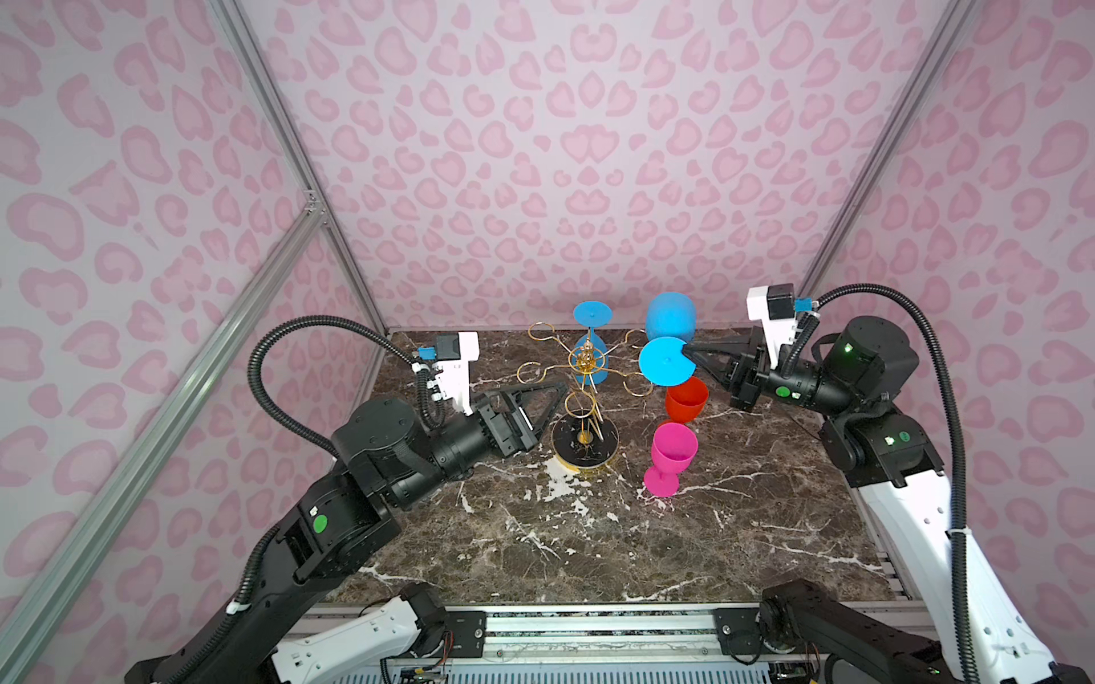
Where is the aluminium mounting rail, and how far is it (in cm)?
(578, 632), 76.2 cm
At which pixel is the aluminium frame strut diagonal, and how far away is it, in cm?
(137, 467), 53.2 cm
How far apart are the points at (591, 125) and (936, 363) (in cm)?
71.6
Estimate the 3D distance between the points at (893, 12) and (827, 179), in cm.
28.9
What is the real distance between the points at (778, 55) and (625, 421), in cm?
78.3
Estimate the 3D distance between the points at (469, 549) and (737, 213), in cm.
95.1
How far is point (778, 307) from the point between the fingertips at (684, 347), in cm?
12.6
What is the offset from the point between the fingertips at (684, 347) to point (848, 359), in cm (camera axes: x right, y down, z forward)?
13.7, 1.7, -11.7
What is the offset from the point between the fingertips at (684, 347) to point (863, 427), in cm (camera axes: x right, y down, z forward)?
15.4, 8.9, -11.4
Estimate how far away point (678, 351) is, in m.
0.564
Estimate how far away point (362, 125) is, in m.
0.849
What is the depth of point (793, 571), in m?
0.814
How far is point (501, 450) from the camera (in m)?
0.433
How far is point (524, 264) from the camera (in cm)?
111.0
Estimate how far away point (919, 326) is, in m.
0.461
